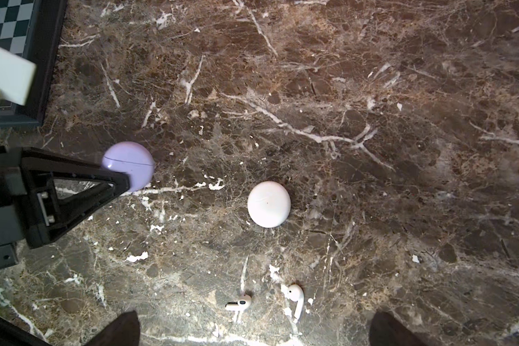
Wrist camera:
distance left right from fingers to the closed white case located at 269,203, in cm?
1.7 centimetres right.

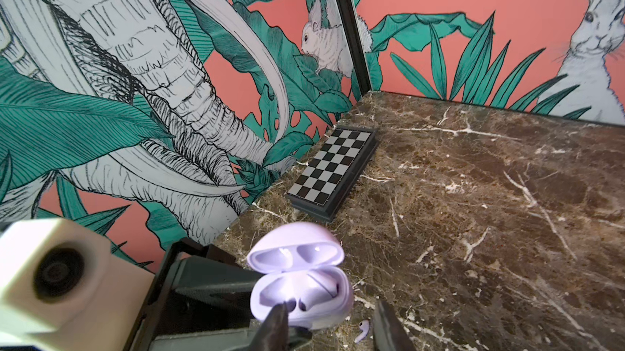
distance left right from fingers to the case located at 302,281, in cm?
1.2 centimetres left.

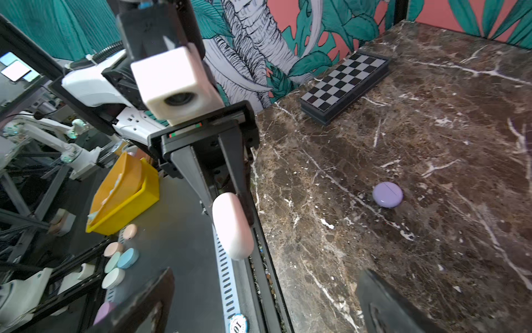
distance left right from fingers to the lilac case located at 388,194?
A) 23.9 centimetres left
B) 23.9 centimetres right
B

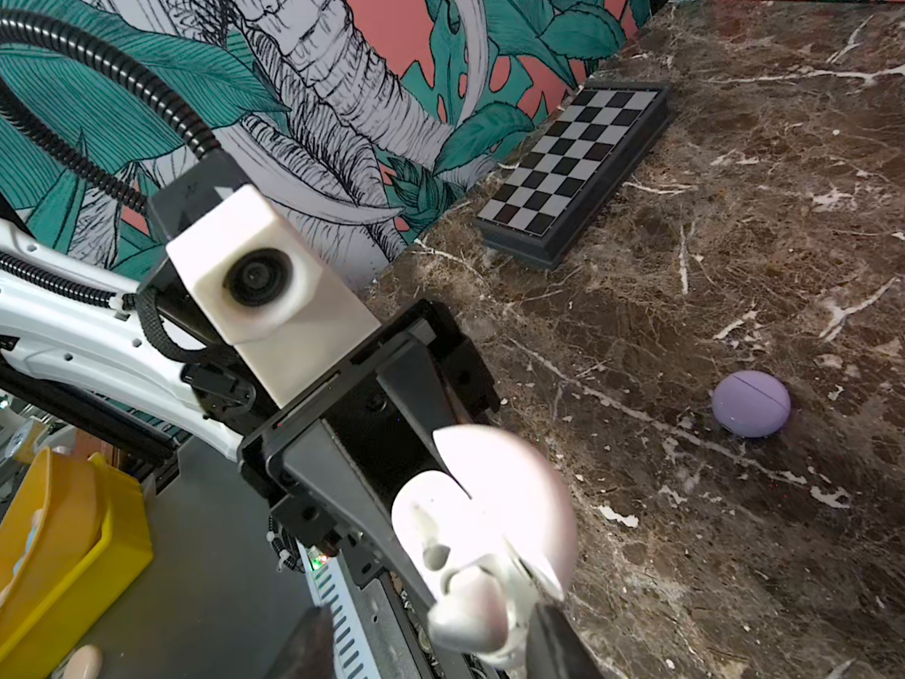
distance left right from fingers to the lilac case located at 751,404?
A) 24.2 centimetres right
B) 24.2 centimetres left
A

